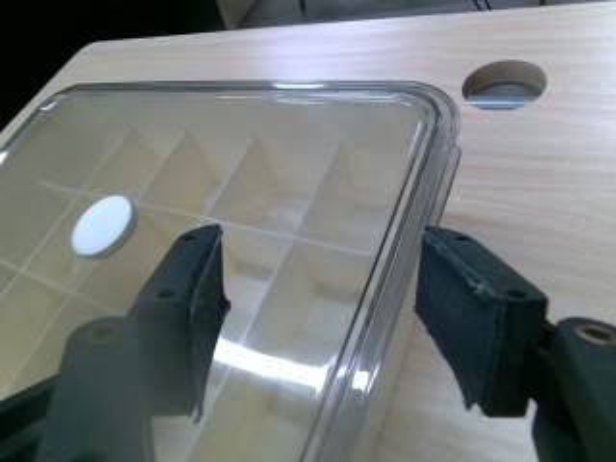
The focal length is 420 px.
Please compute the straight-line distance between the surface at (395, 139) and the surface at (539, 318).

14.8 centimeters.

is the surface at (353, 247) further away than 20 centimeters from cam

Yes.

I want the depth gap: how far behind the surface at (597, 166) is the surface at (570, 66)?

4.3 centimeters.

